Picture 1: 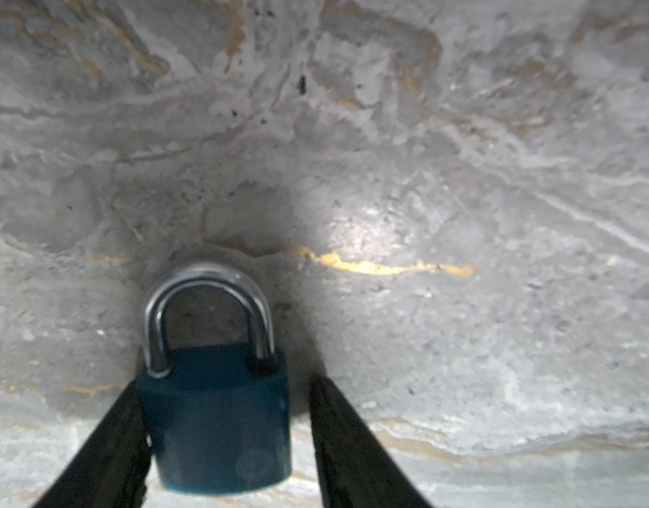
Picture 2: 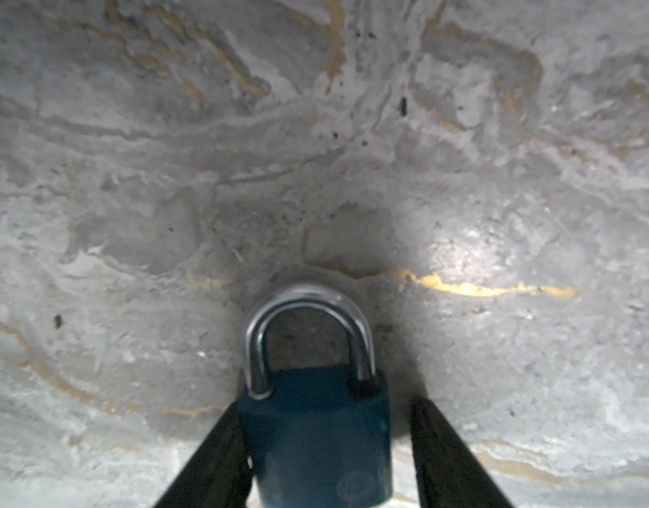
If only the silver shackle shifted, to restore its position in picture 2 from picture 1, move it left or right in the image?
right

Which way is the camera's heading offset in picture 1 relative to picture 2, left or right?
right

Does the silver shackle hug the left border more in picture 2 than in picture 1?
no

